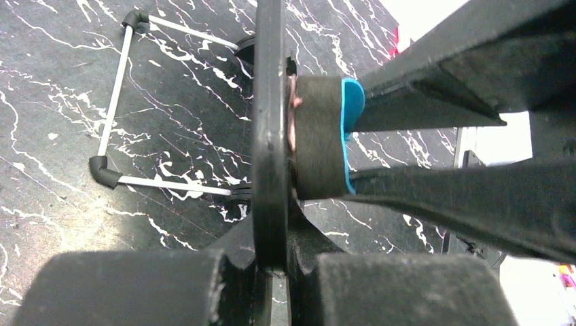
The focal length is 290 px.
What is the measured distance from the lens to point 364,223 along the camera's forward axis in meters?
0.333

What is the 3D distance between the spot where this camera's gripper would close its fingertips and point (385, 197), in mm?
77

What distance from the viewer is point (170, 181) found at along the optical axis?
0.230m

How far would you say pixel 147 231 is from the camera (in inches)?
8.21

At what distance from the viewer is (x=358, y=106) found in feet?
0.294

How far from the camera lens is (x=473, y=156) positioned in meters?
0.543

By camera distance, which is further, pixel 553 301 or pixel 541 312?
pixel 553 301

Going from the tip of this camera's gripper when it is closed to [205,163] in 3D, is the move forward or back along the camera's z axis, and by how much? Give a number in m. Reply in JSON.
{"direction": "forward", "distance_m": 0.101}

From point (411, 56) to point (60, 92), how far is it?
233mm

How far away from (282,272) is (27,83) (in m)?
0.232

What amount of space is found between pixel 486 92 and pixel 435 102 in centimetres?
1.3

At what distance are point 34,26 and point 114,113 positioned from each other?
8.2 cm

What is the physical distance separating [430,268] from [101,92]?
254 millimetres

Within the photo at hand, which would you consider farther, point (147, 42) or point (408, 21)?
point (408, 21)

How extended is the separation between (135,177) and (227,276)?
0.659 feet

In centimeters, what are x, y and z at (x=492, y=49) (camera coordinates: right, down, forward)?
(4.7, -2.6, 6.5)

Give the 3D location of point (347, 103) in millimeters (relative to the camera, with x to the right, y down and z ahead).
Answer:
(19, -18, 87)

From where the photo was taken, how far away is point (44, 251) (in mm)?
174

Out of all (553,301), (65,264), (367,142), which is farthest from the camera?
(553,301)

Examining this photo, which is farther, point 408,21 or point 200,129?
point 408,21

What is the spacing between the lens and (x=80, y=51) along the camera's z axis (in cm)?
22.3

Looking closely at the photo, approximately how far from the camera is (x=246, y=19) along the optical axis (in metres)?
0.336

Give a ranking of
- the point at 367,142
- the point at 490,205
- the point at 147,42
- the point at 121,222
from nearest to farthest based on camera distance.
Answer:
1. the point at 490,205
2. the point at 121,222
3. the point at 147,42
4. the point at 367,142

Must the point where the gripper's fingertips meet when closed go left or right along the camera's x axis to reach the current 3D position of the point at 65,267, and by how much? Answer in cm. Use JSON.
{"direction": "left", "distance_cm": 2.3}

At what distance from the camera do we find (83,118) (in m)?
0.210

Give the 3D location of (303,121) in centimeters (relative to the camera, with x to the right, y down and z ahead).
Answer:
(0.5, -1.2, 7.8)

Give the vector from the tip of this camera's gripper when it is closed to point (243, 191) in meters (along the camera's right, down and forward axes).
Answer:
(-0.032, 0.003, 0.109)
